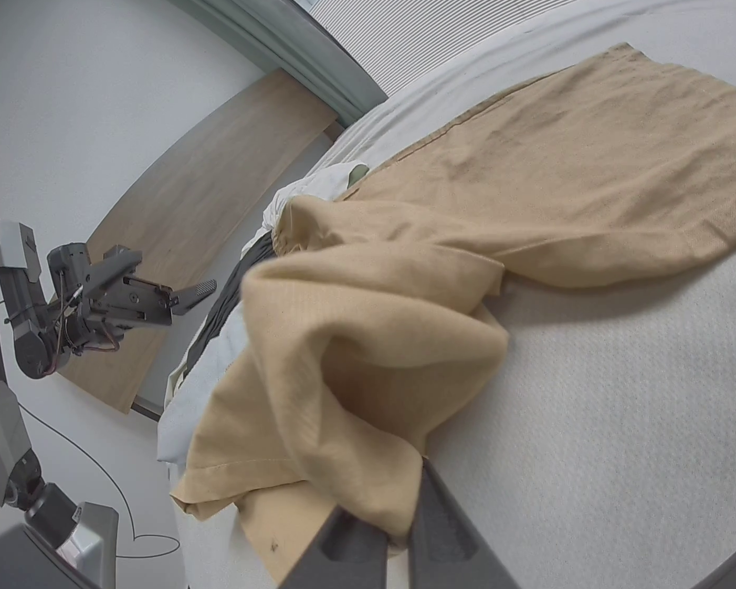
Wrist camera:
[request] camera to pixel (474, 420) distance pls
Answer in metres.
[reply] approximately 0.092 metres
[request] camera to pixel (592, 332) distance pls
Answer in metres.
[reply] approximately 0.076 metres
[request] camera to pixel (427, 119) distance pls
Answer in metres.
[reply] approximately 0.373 metres
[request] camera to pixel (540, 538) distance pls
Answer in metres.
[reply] approximately 0.052 metres
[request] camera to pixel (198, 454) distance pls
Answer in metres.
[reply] approximately 0.115 metres
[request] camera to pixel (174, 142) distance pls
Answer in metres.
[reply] approximately 0.847 metres
